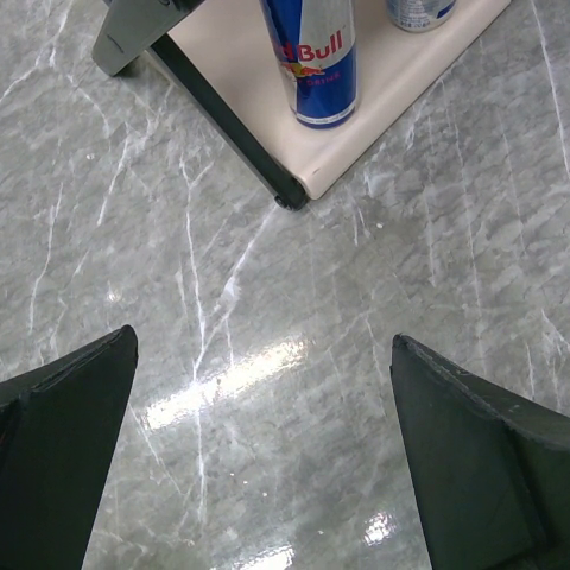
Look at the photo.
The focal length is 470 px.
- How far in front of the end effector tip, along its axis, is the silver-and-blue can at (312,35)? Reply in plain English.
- The silver-and-blue can at (312,35) lies ahead of the gripper tips, along the gripper axis, by 19cm.
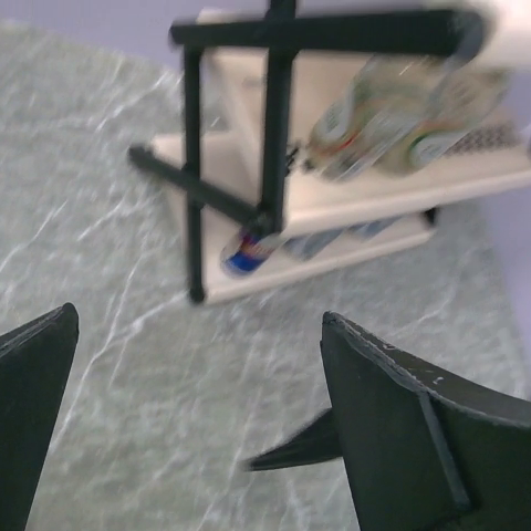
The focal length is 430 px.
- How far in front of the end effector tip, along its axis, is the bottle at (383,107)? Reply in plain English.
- The bottle at (383,107) lies ahead of the gripper tips, along the gripper axis, by 24cm.
